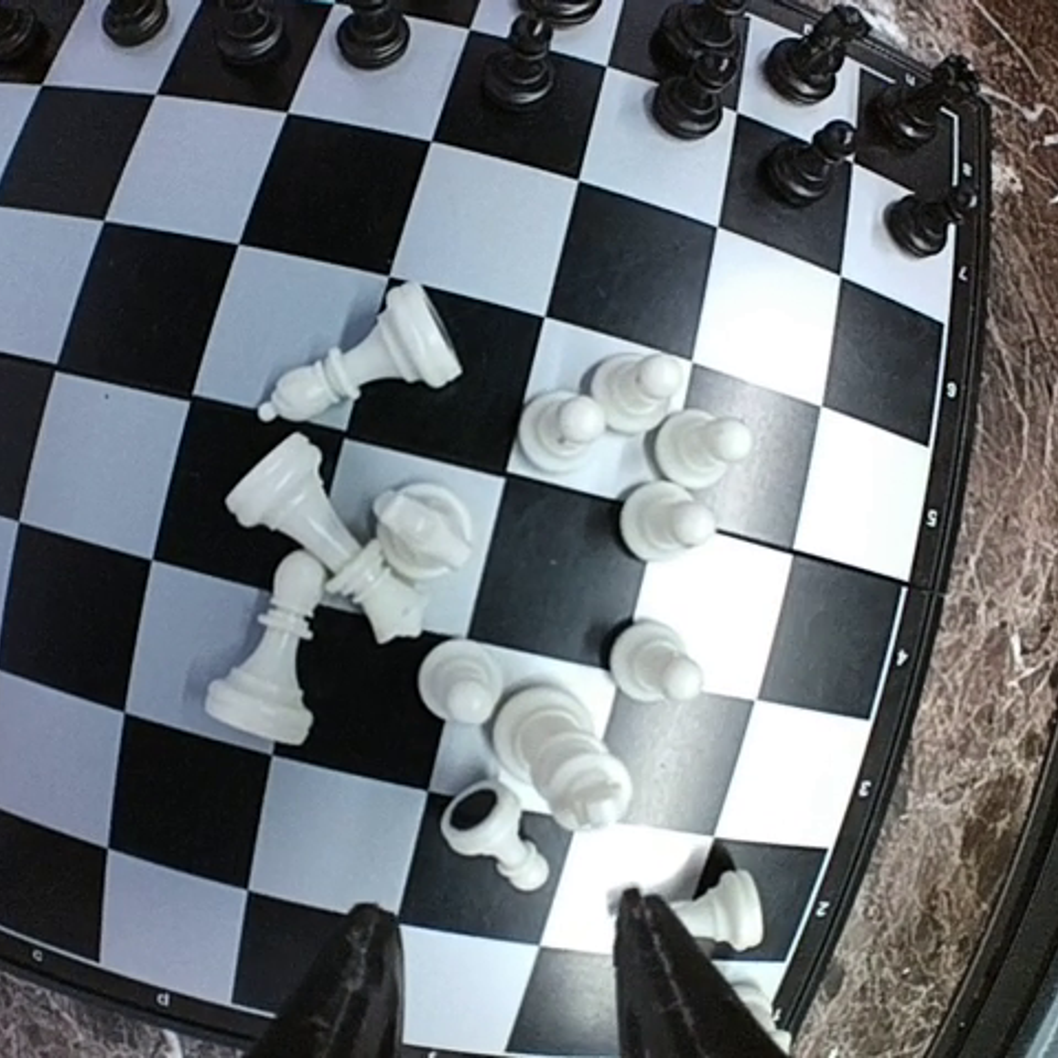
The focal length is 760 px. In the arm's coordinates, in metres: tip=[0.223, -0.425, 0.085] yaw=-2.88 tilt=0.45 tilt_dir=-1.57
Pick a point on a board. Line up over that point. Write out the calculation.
Board: pixel (106, 236)
Where the gripper would land: (482, 833)
Offset right in the image ≈ -0.075 m
Offset up in the image ≈ 0.116 m
Image right, in the arm's axes = (cos(yaw), sin(yaw)) = (cos(-2.88), sin(-2.88)) = (-0.966, -0.259)
Image up, in the arm's axes = (-sin(yaw), cos(yaw)) = (0.259, -0.966)
Move = offset right × image right + offset up × image up = -0.075 × (-0.966, -0.259) + 0.116 × (0.259, -0.966) = (0.102, -0.093) m
Target = tip + move = (0.223, -0.425) + (0.102, -0.093) = (0.325, -0.518) m
Length of the move = √(0.102² + (-0.093)²) = 0.138 m
Lined up to begin with (within 0.02 m)? 0.138 ≥ 0.02, so no
